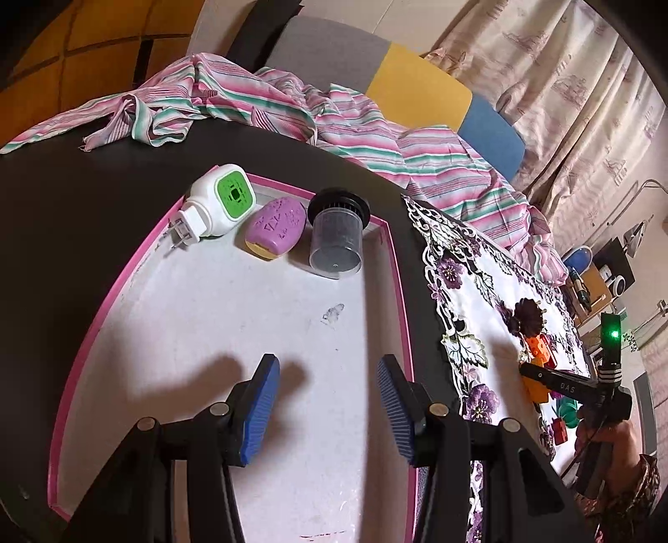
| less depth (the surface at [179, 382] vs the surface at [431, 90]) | the surface at [179, 382] |
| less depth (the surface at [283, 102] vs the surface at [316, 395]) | the surface at [316, 395] |
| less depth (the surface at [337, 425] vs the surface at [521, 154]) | the surface at [337, 425] |
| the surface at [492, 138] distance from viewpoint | 30.0 in |
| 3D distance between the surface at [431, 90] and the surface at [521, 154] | 21.0 in |
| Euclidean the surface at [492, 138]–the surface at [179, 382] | 47.6 in |
